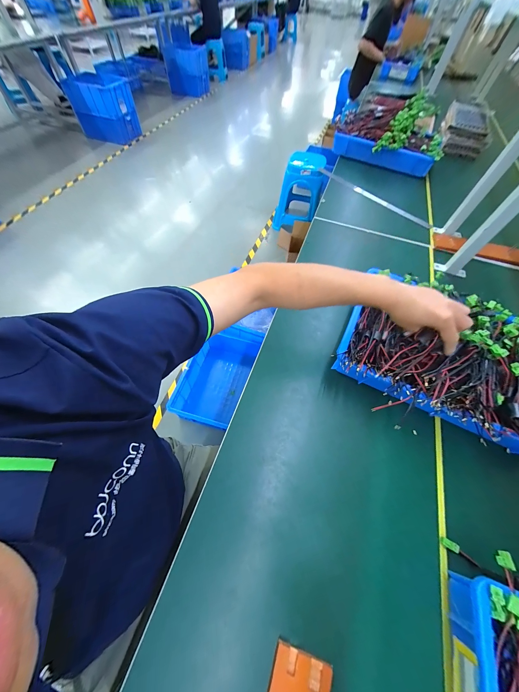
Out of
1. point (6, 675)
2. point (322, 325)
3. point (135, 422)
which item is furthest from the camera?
point (322, 325)

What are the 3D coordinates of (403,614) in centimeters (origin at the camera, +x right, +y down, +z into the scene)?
(20.6, 38.3, 32.3)

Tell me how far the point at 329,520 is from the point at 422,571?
14.3cm

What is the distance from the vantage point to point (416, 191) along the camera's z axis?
1015mm

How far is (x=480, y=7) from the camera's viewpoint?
1368 mm

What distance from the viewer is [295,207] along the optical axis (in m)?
2.01

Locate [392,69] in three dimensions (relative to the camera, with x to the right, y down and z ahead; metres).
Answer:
(1.008, -2.099, 1.718)

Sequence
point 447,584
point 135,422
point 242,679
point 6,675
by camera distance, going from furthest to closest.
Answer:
1. point 447,584
2. point 242,679
3. point 135,422
4. point 6,675

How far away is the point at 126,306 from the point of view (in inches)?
8.84

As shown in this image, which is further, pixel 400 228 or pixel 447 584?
pixel 400 228

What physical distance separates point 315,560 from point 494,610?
0.702ft

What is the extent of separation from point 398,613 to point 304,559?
0.459 feet

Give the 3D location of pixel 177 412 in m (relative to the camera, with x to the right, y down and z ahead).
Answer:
(-0.346, 0.281, 0.957)

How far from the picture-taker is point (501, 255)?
69.9cm

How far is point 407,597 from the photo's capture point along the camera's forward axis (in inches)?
13.02

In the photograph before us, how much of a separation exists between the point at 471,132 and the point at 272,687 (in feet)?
6.07

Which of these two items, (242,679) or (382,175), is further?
(382,175)

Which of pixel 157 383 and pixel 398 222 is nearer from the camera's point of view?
pixel 157 383

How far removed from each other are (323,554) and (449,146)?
168.5cm

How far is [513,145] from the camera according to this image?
574 millimetres

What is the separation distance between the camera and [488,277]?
68.4cm

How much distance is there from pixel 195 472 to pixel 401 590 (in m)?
0.41

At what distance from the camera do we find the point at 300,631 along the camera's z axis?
1.025 feet
